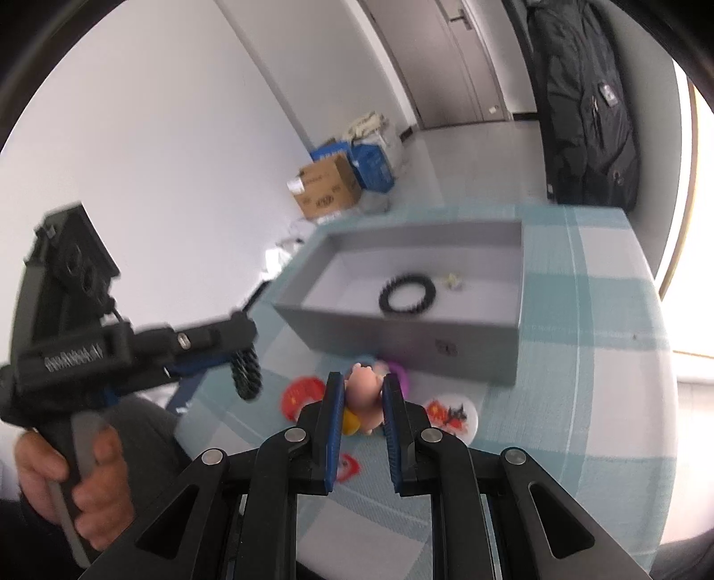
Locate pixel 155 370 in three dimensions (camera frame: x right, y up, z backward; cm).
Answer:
(-9.4, -2.7, -9.6)

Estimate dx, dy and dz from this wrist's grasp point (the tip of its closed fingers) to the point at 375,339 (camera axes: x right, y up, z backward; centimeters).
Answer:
(0.6, 1.7, -5.0)

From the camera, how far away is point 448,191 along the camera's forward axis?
119.3 cm

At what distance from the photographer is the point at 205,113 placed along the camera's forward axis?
77.0 centimetres

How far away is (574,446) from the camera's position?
0.109 meters

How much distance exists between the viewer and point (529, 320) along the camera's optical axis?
6.99 inches

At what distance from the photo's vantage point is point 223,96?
802 millimetres

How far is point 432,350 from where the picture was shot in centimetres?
16.0

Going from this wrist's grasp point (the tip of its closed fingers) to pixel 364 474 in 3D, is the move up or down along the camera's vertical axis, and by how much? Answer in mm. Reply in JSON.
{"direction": "down", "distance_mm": 68}

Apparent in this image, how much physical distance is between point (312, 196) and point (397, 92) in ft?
5.570

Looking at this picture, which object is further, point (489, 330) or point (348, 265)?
point (348, 265)

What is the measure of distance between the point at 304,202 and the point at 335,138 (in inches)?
23.51

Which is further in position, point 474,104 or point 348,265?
point 474,104

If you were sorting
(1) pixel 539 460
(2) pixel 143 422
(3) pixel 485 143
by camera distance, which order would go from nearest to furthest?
(1) pixel 539 460, (2) pixel 143 422, (3) pixel 485 143

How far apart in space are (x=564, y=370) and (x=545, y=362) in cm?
1.5

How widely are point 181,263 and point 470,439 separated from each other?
42.27 inches

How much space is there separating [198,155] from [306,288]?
1.018 m

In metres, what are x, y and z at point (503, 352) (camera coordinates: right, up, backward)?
(0.074, -0.023, -0.132)

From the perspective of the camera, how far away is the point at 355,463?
0.528 feet

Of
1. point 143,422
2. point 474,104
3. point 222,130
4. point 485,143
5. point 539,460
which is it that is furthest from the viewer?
point 474,104

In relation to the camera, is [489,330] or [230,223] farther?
[230,223]

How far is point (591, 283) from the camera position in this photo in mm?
167

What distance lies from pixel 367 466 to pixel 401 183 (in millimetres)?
1545

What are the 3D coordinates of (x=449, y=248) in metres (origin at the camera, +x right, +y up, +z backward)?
(0.070, 0.050, -0.213)

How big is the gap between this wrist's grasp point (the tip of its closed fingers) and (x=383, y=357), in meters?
0.067

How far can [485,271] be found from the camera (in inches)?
8.28

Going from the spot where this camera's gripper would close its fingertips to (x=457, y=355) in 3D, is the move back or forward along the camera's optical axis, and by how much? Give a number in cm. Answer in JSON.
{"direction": "forward", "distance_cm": 2.3}
